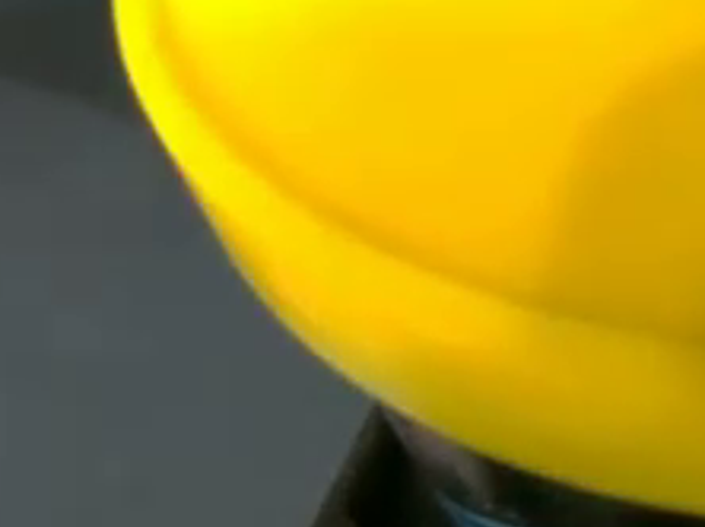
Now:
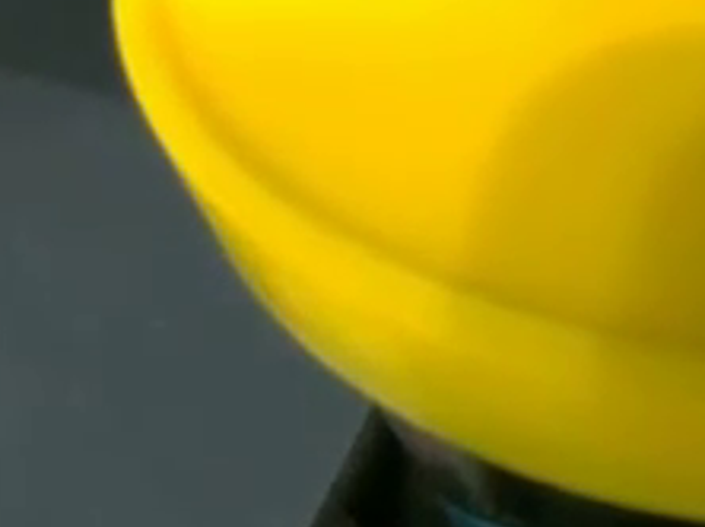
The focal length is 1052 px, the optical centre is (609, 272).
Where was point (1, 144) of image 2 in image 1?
[21, 163]
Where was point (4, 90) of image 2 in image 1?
[28, 108]
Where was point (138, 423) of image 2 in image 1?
[132, 454]
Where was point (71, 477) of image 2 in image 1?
[63, 507]
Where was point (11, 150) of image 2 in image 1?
[30, 170]
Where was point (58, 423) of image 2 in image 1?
[55, 451]
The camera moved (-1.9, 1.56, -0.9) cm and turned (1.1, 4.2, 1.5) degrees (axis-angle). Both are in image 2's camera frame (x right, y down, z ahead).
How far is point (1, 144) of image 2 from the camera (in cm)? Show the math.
Same point in image 1: (21, 163)
Lens distortion: small
Without the rotation = (21, 163) rotated by (-1.1, -4.2, -1.5) degrees = (-86, 196)
Parallax in x = -86 − 1 = -87 px
Pixels from centre = -86 − 609 = -695 px
Depth = (focal length × move right − pixels from centre × move ahead) ÷ parallax = (1052 × (-1.9) − (-695) × (-0.9)) ÷ (-87) = (-1998.8 − 625.5) ÷ (-87) = -2624.3 ÷ (-87) = 30.2 cm
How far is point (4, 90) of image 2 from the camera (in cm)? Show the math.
Same point in image 1: (28, 108)
Lens distortion: small
Without the rotation = (28, 108) rotated by (-1.1, -4.2, -1.5) degrees = (-79, 139)
Parallax in x = -79 − 4 = -83 px
Pixels from centre = -79 − 609 = -688 px
Depth = (focal length × move right − pixels from centre × move ahead) ÷ parallax = (1052 × (-1.9) − (-688) × (-0.9)) ÷ (-83) = (-1998.8 − 619.2) ÷ (-83) = -2618 ÷ (-83) = 31.5 cm
